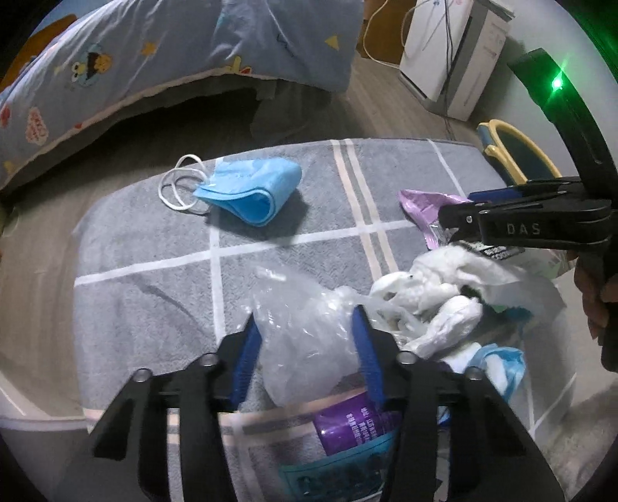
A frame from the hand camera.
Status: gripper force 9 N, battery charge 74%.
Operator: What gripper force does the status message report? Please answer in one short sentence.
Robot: The reported gripper force is 9 N.
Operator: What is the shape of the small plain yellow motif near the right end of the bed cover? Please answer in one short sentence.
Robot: The small yellow motif is triangular.
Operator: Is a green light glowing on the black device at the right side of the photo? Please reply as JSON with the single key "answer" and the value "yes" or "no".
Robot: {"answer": "yes"}
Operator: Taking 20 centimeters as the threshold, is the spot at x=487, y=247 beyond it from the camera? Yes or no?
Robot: no
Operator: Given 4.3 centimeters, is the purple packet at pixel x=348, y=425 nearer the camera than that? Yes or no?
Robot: no
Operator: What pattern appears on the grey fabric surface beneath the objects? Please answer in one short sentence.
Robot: The grey fabric has a checked pattern of pale crossing lines.
